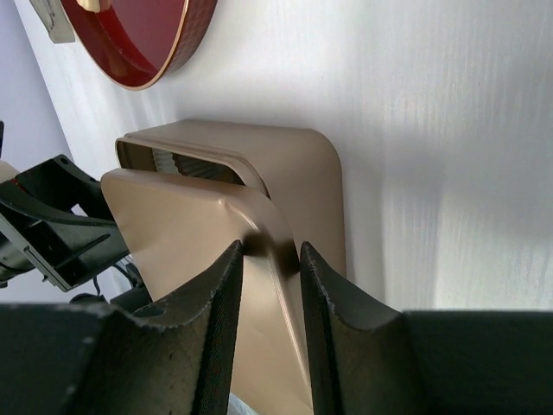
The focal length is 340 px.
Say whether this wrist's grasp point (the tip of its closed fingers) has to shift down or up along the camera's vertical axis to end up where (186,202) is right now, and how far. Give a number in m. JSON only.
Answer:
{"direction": "up", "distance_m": 0.020}

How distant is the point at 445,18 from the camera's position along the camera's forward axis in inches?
4.79

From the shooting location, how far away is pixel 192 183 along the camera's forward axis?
17.2cm

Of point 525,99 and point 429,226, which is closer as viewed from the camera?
point 525,99

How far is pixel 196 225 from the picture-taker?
17.2 cm

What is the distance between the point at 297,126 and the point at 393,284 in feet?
0.34

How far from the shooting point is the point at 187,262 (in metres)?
0.20

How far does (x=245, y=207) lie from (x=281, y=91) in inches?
3.45

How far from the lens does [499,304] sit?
14.5cm

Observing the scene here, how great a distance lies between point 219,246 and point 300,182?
1.97 inches

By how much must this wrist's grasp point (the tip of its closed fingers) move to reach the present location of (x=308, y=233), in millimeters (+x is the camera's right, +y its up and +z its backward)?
(19, 5, -26)

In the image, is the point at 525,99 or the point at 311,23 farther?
the point at 311,23

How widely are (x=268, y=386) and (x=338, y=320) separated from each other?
0.17 metres

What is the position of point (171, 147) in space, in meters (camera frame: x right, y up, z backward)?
(-0.063, 0.035, -0.201)

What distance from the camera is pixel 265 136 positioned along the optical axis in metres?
0.19

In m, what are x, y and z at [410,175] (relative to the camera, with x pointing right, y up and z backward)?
(0.061, 0.015, -0.154)

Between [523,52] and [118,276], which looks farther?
[118,276]

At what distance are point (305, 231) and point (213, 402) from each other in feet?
0.34

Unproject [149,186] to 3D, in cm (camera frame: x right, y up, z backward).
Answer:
(-7.3, 1.2, -19.2)

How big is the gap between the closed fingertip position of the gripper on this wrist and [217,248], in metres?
0.03

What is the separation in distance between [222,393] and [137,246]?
19.3 cm

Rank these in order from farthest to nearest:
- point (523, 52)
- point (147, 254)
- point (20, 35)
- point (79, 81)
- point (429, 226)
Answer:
point (20, 35), point (79, 81), point (147, 254), point (429, 226), point (523, 52)

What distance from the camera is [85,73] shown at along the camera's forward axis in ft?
1.46

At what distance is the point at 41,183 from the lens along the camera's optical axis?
1.018 feet

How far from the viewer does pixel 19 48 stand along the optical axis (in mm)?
638

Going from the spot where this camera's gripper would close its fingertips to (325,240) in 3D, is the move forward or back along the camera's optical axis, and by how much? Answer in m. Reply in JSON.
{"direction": "forward", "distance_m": 0.038}

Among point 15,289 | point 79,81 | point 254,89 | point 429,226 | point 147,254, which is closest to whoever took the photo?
point 429,226
